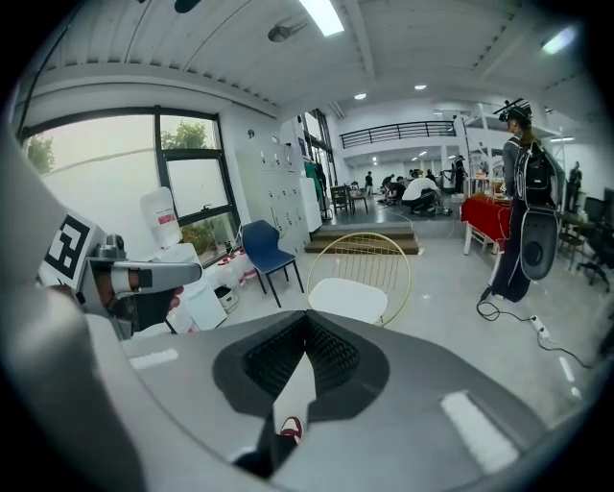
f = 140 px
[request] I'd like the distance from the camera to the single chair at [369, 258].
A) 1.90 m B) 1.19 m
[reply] A
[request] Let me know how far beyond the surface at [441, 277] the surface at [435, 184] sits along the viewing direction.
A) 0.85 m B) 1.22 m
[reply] A
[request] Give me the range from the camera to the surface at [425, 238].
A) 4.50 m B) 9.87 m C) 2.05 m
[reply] C
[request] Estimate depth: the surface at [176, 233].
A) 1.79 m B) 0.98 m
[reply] B
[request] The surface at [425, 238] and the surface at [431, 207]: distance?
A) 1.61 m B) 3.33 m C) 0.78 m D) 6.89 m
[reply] C
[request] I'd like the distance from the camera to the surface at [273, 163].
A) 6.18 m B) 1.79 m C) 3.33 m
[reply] B
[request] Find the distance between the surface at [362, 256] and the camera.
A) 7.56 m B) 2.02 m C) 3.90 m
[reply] B
